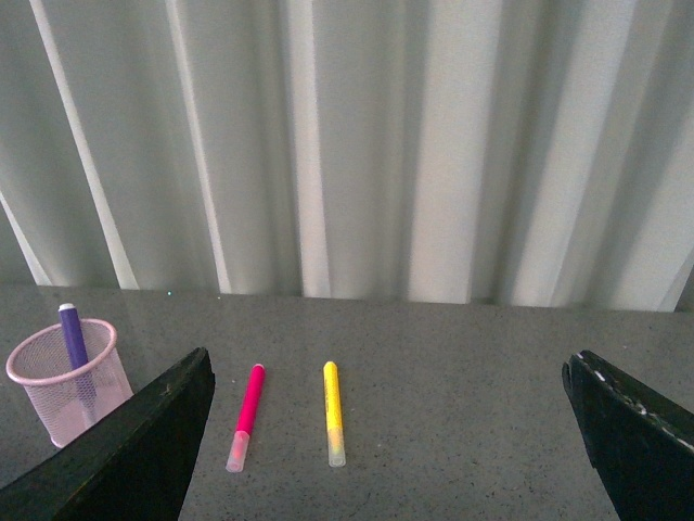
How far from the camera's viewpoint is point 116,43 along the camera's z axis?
20.60 inches

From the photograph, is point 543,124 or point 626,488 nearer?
point 626,488

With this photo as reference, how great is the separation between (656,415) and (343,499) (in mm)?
352

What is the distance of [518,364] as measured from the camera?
20.64 inches

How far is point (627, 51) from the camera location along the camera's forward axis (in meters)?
0.476

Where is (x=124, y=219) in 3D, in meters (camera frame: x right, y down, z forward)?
(-0.321, -0.066, 0.617)

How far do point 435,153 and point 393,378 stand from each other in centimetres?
28.3

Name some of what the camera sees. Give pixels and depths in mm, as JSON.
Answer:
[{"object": "pink pen", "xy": [247, 413], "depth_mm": 448}, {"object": "cup", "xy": [43, 417], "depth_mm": 396}, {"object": "purple pen", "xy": [75, 342], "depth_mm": 406}]

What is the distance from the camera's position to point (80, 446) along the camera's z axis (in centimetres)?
6.8

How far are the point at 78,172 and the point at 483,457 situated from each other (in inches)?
25.83

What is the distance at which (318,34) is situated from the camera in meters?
0.469

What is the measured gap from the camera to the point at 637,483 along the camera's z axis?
78 mm

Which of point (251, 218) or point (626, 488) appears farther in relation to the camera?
point (251, 218)

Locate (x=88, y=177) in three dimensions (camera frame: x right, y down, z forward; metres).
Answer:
(-0.347, -0.118, 0.574)

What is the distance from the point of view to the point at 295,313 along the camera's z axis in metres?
0.628

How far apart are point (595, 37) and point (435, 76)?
17.5cm

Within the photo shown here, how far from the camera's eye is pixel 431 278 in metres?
0.642

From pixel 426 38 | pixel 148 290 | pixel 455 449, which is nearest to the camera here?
pixel 455 449
